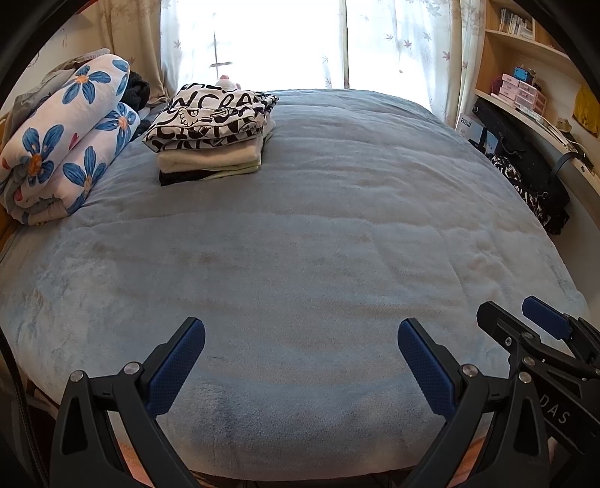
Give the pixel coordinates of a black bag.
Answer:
(525, 165)

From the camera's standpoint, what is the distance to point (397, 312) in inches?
10.87

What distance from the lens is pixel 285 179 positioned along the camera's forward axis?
0.474 meters

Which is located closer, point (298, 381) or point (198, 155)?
point (298, 381)

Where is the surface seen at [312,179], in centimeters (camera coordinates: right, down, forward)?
(3.0, -16.1, 47.2)

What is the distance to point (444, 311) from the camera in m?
0.274

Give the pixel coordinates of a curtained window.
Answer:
[281,41]

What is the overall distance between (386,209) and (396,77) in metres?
1.174

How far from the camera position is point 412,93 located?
101.5 cm

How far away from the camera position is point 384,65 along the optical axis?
917 millimetres

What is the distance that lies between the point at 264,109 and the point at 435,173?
18.28 inches

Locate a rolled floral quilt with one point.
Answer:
(64,143)

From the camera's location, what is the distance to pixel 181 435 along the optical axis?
16.5 cm

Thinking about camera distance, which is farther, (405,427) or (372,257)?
(372,257)

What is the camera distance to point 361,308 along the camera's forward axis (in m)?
0.282

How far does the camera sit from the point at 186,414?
0.597ft

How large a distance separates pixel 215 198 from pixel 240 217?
3.64 inches

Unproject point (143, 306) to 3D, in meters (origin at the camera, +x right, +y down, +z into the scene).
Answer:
(-0.222, 0.073, 0.272)

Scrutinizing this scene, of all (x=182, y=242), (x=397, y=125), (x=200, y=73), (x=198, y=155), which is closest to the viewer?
(x=182, y=242)

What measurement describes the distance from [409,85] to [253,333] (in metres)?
1.507
